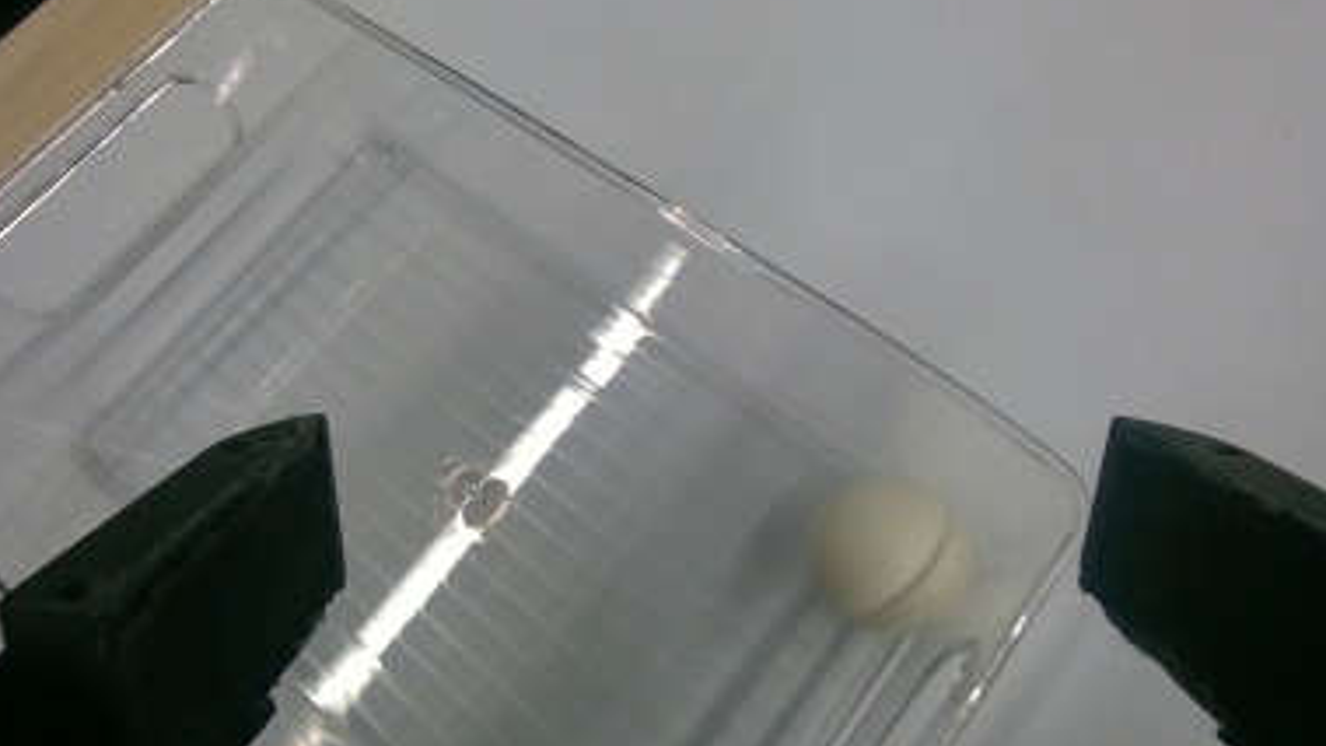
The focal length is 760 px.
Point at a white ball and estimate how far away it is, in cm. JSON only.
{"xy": [893, 555], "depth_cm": 17.5}
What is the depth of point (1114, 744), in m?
0.195
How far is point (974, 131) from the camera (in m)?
0.253
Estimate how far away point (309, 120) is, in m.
0.284
